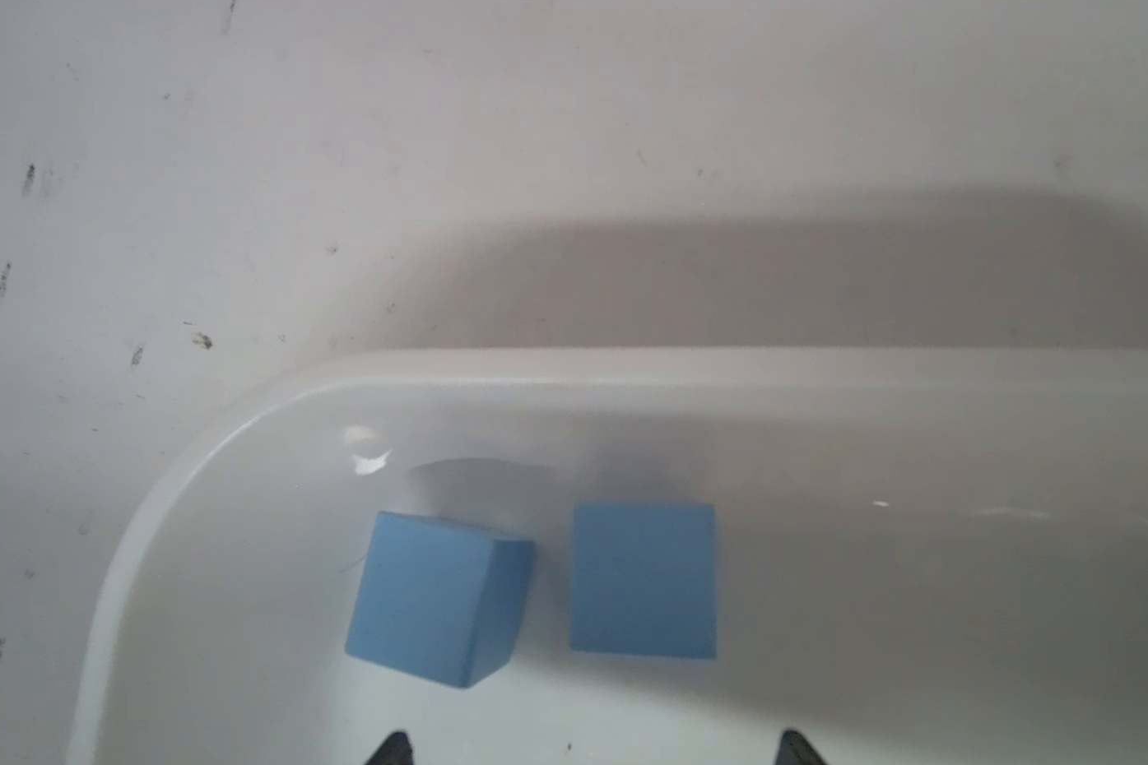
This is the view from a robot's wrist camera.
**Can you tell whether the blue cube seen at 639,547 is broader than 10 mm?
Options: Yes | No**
Yes

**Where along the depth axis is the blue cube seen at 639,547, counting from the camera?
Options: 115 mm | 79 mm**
115 mm

